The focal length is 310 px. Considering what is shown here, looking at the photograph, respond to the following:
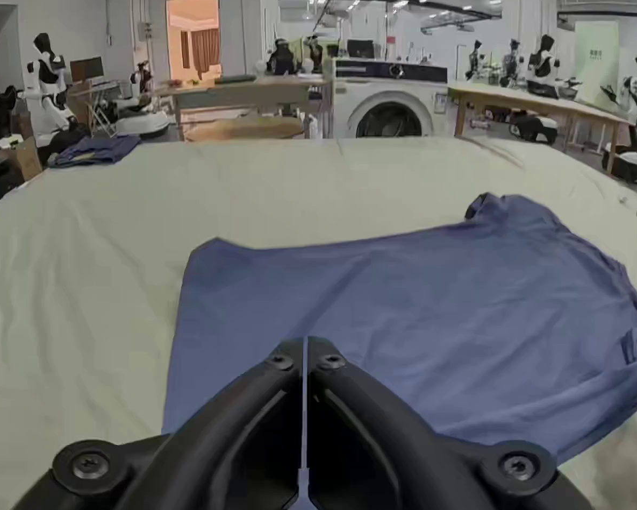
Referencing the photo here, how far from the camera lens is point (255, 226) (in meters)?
0.486

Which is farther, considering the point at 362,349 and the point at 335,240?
the point at 335,240

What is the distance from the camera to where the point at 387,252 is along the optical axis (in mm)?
421

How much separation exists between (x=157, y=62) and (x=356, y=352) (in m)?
6.760

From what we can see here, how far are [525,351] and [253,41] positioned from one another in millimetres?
6379

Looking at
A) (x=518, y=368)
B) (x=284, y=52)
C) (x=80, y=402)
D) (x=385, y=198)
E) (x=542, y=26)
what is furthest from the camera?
(x=542, y=26)

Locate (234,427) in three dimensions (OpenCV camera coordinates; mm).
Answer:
(-21, 47, 73)

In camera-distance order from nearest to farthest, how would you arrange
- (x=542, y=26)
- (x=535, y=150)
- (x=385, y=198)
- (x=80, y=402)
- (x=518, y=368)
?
(x=80, y=402) < (x=518, y=368) < (x=385, y=198) < (x=535, y=150) < (x=542, y=26)

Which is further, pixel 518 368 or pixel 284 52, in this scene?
pixel 284 52

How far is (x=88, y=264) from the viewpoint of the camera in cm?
37.4

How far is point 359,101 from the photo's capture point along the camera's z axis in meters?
1.298

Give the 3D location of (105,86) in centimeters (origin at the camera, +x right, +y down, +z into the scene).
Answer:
(-311.0, -233.6, 324.9)

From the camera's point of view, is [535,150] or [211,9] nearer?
[535,150]

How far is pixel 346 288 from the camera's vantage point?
368mm

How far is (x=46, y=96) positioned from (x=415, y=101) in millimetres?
3680

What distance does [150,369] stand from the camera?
259 mm

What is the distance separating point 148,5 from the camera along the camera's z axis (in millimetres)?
3958

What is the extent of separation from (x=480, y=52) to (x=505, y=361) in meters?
7.326

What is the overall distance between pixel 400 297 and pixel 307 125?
1.539 meters

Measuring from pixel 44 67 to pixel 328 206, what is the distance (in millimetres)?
3691

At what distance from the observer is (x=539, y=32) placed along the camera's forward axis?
13.202 ft

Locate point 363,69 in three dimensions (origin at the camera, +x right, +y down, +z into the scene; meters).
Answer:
(0.219, -0.834, 1.207)

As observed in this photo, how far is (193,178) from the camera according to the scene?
65.8 cm
